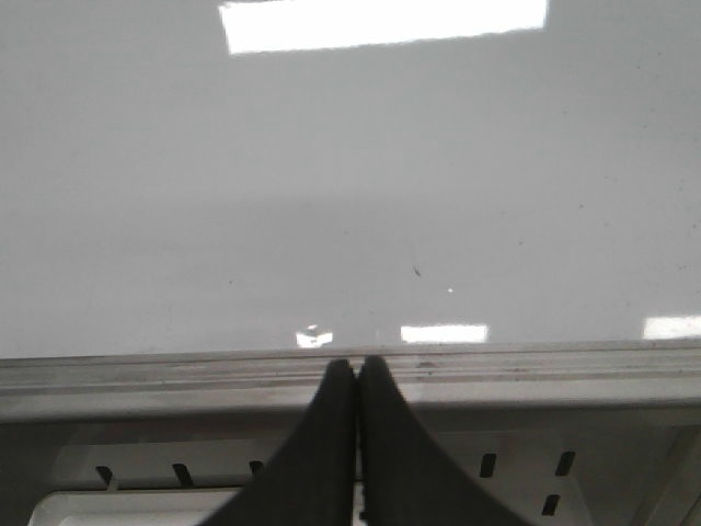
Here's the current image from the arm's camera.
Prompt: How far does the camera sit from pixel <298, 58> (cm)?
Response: 20 cm

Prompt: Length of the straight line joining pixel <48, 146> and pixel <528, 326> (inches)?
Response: 7 in

